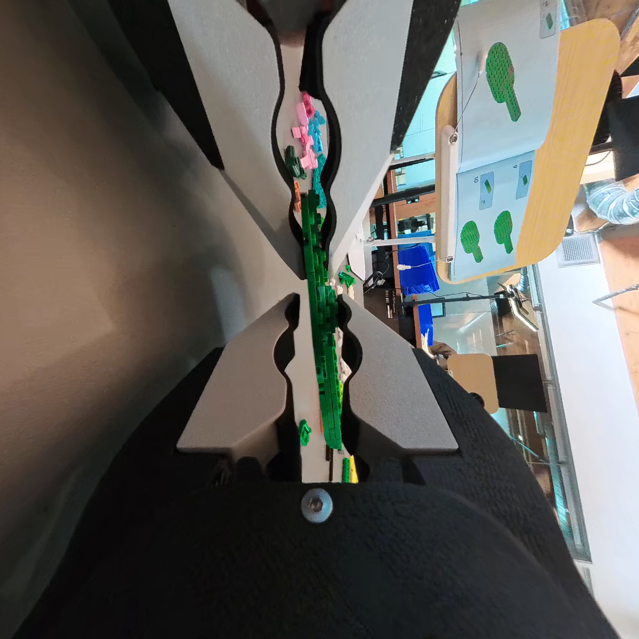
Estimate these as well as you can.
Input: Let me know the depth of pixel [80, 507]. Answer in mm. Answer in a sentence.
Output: The camera is 72 millimeters from pixel [80, 507].
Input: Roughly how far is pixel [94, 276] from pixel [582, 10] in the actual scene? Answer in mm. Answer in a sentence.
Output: The distance is about 6062 millimeters.
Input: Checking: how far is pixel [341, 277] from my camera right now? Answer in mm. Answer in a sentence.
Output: I'd estimate 369 millimeters.
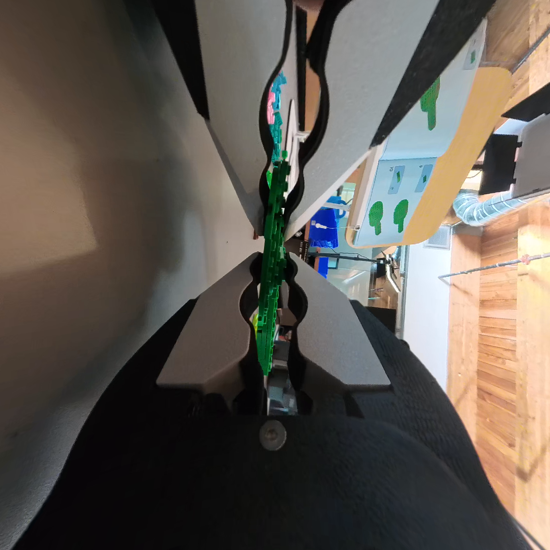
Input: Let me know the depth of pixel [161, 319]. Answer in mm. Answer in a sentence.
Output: The camera is 109 millimeters from pixel [161, 319].
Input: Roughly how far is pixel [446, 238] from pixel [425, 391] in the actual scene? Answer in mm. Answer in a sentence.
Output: The distance is about 4658 millimeters.
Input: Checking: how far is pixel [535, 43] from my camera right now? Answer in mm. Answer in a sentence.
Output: I'd estimate 2661 millimeters.
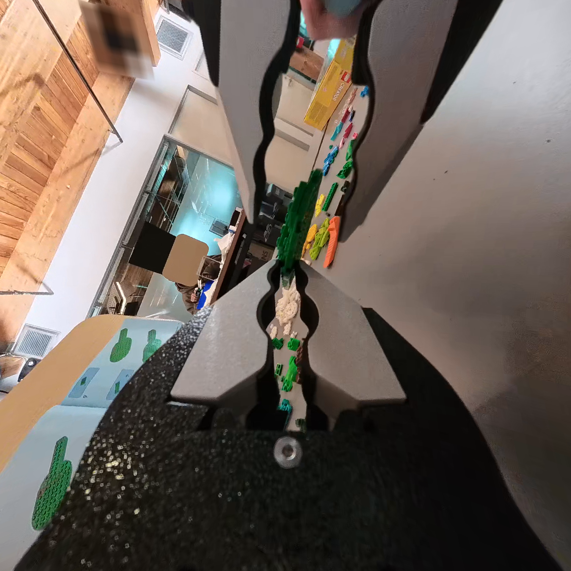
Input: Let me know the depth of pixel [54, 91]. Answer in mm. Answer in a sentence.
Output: The camera is 2916 millimeters from pixel [54, 91].
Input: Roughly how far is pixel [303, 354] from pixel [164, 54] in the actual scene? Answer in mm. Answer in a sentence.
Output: The distance is about 5625 millimeters.
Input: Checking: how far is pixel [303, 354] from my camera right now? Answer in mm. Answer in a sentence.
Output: I'd estimate 76 millimeters.
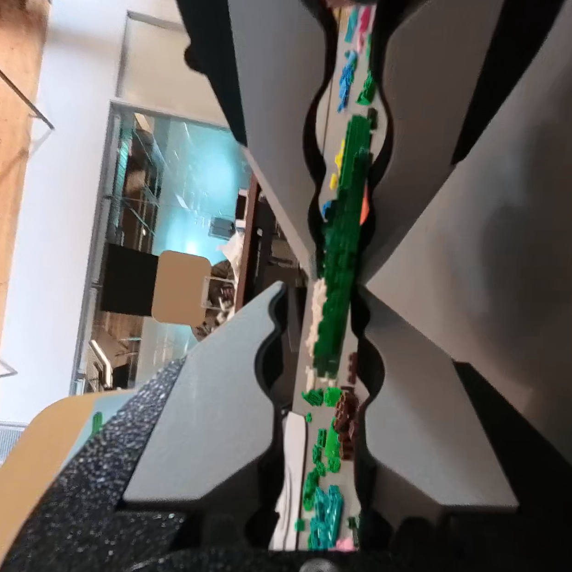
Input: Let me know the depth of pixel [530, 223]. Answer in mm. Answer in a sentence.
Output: The camera is 113 millimeters from pixel [530, 223].
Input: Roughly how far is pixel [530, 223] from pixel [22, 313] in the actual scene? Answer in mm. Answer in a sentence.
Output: The distance is about 4503 millimeters.
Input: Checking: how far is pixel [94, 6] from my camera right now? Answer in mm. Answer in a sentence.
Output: I'd estimate 4258 millimeters.
